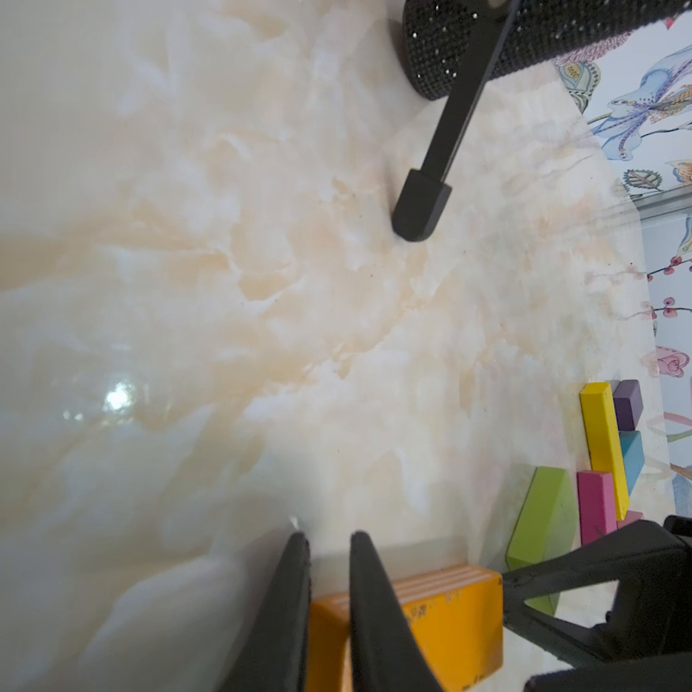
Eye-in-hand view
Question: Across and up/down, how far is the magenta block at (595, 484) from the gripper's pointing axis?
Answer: Right: 6.9 inches / down: 4.3 inches

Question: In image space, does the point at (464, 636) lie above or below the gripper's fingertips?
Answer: Below

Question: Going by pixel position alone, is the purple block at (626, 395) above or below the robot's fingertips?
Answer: Above

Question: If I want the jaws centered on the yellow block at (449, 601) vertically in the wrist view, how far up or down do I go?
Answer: Down: 1.2 inches

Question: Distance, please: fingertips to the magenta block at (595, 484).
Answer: 9.6 inches

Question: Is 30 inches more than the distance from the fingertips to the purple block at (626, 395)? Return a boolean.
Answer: True

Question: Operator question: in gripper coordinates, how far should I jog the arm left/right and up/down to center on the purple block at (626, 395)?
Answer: Right: 10.7 inches / down: 4.6 inches

